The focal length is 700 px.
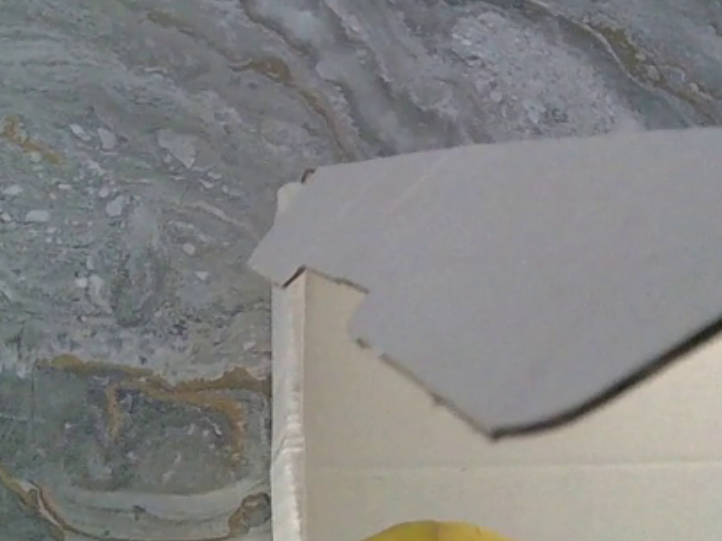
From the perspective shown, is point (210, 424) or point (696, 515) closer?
point (210, 424)

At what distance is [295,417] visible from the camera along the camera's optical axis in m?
0.156

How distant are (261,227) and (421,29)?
8.2 centimetres

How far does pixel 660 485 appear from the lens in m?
0.176

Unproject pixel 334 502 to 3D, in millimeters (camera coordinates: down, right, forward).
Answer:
(51, -6, 153)

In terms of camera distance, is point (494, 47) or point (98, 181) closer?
point (98, 181)

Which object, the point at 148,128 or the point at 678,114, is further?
the point at 678,114

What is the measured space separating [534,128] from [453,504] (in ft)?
0.367

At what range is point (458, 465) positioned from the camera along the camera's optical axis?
16.2 centimetres

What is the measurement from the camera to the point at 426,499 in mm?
158

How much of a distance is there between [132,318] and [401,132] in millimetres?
86

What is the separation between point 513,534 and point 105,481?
0.300 ft

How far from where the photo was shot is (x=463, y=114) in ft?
0.656

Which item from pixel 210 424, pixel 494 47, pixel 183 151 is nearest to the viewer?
pixel 210 424

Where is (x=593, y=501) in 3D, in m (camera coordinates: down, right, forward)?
(0.058, 0.059, 0.169)

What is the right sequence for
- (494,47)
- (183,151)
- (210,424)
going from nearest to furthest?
(210,424), (183,151), (494,47)

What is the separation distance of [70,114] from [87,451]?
0.251 ft

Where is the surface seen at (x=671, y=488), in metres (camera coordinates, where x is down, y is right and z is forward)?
(0.058, 0.082, 0.176)

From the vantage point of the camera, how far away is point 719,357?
7.68 inches

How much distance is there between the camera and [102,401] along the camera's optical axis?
147 mm

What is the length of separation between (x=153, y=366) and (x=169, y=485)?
0.025 metres

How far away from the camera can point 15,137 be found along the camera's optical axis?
161 mm

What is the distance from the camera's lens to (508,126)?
0.203 metres
